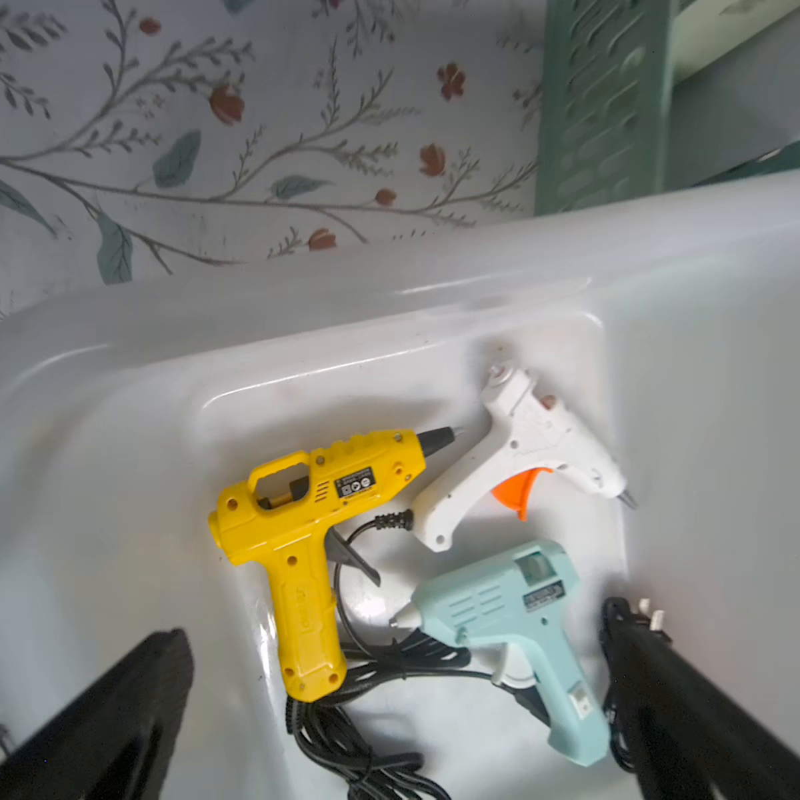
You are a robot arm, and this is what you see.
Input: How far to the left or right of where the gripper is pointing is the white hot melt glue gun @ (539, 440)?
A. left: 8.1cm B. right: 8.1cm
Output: B.
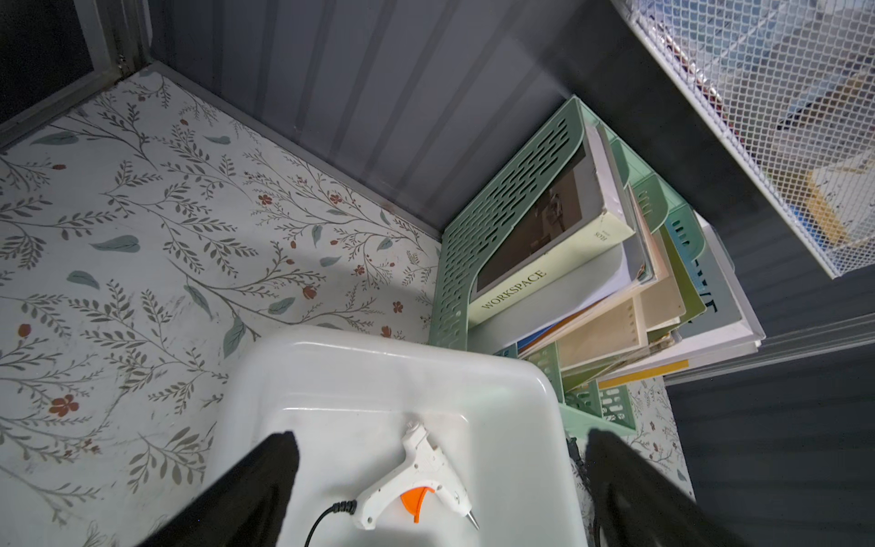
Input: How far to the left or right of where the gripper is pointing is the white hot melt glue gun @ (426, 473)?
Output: Left: 1.1cm
